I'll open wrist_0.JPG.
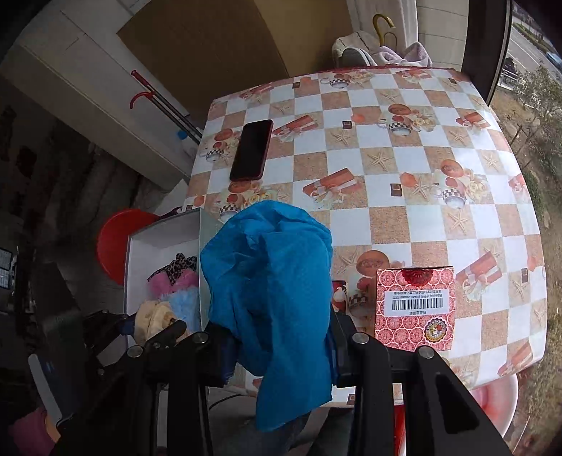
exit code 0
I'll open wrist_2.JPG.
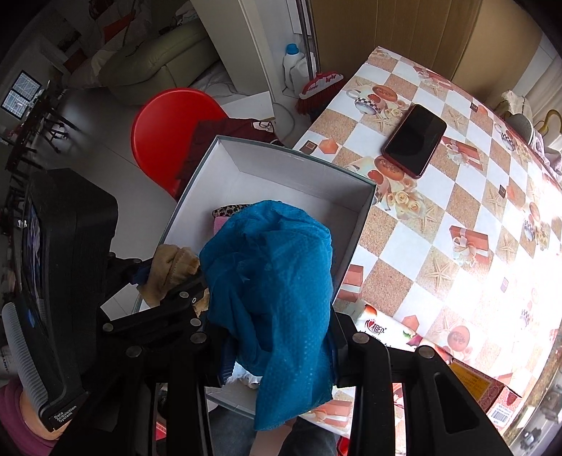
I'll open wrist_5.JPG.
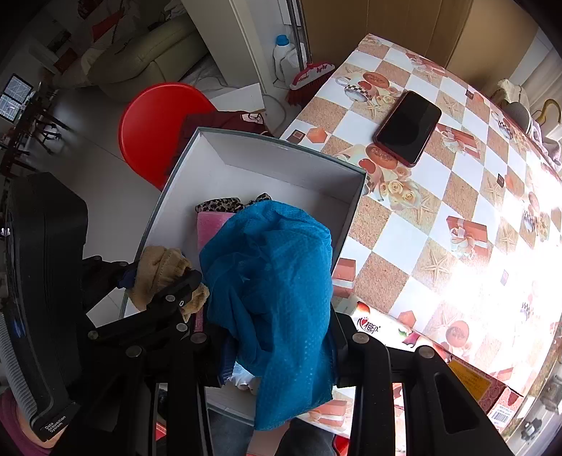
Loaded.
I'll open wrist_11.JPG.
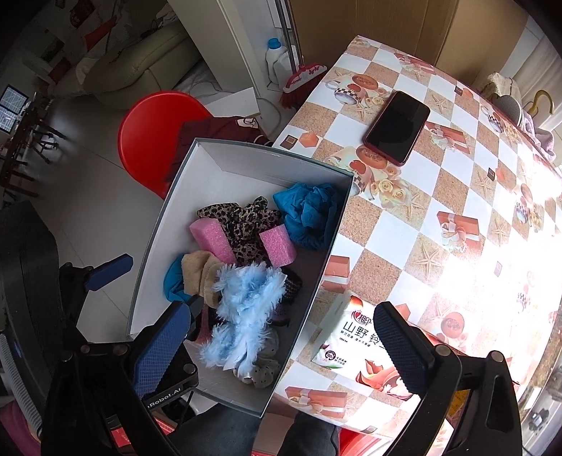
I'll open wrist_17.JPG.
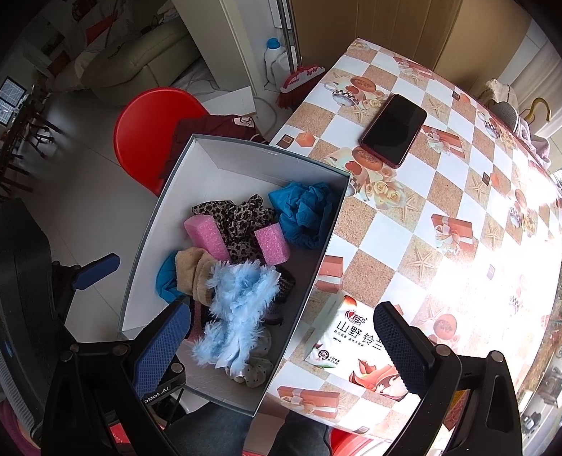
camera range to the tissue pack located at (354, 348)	0.213 m
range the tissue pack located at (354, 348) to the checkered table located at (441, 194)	0.278 m
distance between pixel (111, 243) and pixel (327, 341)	1.294 m
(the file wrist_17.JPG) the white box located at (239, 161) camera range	0.301 m
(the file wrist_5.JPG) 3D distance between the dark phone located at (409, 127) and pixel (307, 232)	0.324 m
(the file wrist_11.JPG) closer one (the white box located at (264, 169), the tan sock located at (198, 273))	The tan sock
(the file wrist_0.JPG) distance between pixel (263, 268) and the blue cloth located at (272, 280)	0.008 m
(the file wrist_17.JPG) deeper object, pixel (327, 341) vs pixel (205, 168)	Pixel (205, 168)
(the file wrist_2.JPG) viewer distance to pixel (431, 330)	0.247 m
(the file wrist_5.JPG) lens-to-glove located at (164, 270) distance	0.158 m
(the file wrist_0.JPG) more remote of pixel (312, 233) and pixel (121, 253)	Pixel (121, 253)
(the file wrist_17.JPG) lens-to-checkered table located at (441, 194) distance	0.295 m
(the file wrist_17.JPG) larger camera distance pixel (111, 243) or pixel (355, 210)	Pixel (111, 243)
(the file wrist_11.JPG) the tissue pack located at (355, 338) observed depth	0.214 m
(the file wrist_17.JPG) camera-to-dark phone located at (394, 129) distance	0.316 m
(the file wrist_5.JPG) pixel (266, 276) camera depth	0.082 m
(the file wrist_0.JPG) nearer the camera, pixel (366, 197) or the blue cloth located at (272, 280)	The blue cloth located at (272, 280)
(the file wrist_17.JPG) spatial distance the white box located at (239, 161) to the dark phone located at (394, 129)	0.262 m
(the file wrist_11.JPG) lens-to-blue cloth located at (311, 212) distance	0.261 m
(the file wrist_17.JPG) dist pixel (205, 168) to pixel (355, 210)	0.230 m
